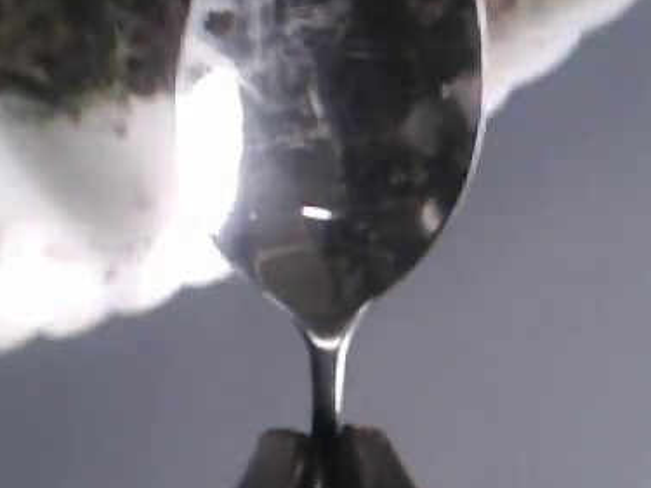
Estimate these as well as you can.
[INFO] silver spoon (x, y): column 332, row 106
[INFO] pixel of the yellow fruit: not in the image
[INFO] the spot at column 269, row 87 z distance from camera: 10.7 centimetres
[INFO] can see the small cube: no
